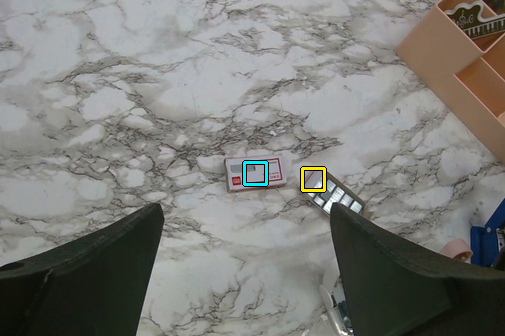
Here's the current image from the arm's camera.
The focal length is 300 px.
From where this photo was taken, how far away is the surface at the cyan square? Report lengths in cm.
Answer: 34.7
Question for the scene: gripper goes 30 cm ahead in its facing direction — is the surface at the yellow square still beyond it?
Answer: No
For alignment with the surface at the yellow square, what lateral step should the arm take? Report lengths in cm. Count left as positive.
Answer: -7.2
